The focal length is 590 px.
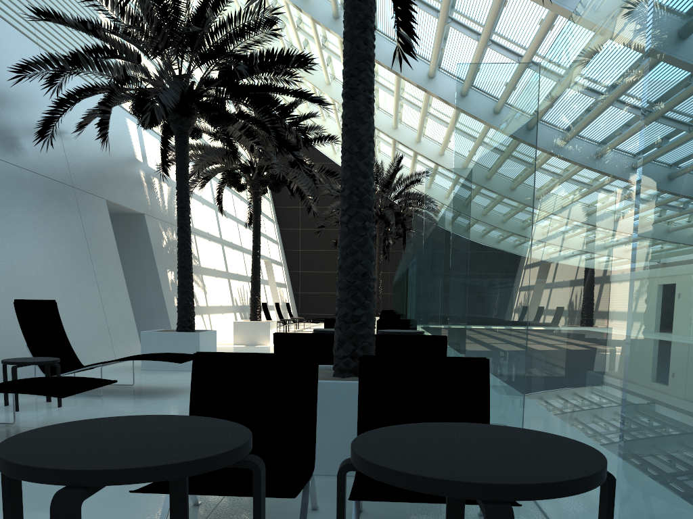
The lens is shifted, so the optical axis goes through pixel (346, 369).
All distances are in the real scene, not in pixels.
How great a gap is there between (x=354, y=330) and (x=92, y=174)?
9.64 metres

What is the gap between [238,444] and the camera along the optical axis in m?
1.63

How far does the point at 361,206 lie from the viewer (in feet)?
13.9

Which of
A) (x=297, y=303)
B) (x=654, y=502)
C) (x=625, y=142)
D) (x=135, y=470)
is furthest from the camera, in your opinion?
(x=297, y=303)

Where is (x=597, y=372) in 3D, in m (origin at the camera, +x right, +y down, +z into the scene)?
(1.08, 0.02, 2.53)

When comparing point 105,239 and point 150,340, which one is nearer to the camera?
point 150,340

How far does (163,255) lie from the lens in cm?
1470

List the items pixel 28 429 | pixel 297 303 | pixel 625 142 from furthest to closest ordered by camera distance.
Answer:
1. pixel 297 303
2. pixel 28 429
3. pixel 625 142

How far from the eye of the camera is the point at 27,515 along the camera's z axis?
10.4ft

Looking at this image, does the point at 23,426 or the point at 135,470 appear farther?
the point at 23,426

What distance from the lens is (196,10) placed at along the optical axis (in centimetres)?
931

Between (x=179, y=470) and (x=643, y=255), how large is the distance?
3.60ft

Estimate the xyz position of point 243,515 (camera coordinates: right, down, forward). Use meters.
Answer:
(-0.56, 0.80, 3.23)

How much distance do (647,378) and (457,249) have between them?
2.88 m

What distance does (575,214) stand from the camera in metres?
2.88

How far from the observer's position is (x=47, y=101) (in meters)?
10.5

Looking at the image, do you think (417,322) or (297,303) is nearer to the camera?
(417,322)

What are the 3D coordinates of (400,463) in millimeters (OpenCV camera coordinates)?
(134, 232, 1455)

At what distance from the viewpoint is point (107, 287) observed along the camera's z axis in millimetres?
11372

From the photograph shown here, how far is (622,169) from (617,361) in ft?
2.47

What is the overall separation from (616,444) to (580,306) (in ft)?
2.44

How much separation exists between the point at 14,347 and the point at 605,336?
8.10m

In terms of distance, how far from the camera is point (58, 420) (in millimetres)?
5666
